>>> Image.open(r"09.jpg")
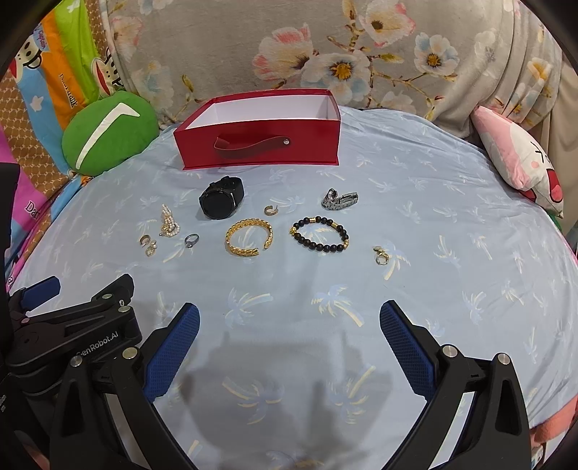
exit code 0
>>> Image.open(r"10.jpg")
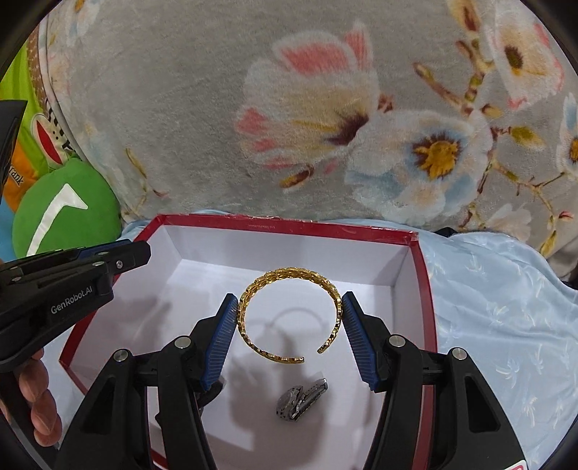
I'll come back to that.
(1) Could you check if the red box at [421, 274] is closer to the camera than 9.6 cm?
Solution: nope
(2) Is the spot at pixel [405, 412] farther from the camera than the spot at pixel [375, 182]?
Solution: nope
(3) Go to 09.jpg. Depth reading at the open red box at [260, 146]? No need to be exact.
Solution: The distance between the lens and the open red box at [260, 146] is 37 cm.
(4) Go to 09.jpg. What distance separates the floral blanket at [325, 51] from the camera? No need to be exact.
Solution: The camera depth at the floral blanket at [325, 51] is 46 cm.
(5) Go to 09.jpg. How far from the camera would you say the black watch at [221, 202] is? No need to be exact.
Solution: The distance between the lens and the black watch at [221, 202] is 29 cm.
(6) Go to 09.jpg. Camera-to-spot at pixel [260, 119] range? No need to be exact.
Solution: The estimated depth of the spot at pixel [260, 119] from the camera is 56 cm.
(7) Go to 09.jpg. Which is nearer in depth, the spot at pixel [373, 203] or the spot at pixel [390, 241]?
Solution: Of the spot at pixel [373, 203] and the spot at pixel [390, 241], the shallower in depth is the spot at pixel [390, 241].
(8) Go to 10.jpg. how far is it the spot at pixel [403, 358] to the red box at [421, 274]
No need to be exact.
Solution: A straight line from the spot at pixel [403, 358] to the red box at [421, 274] would be 13 cm long.
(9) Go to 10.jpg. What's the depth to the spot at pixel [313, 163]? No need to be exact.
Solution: Looking through the camera, the spot at pixel [313, 163] is about 28 cm away.
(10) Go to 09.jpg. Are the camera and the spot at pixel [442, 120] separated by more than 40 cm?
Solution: yep
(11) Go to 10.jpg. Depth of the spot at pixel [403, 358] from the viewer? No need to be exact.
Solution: The spot at pixel [403, 358] lies at roughly 6 cm from the camera.
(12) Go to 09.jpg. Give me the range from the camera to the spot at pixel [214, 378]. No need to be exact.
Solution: The z-distance from the camera to the spot at pixel [214, 378] is 16 cm.
